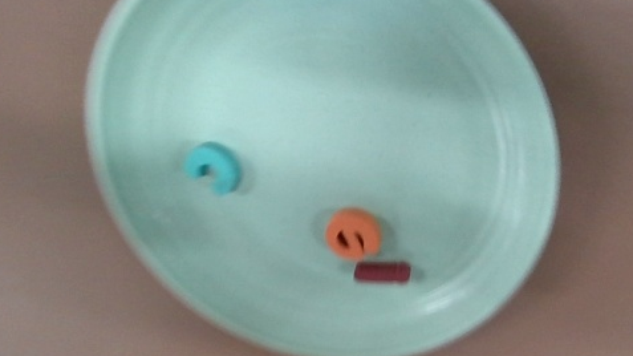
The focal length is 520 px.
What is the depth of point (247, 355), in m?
0.31
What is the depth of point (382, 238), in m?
0.25
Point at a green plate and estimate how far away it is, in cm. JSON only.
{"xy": [358, 88], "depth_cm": 21.2}
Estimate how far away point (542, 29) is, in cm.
19.6
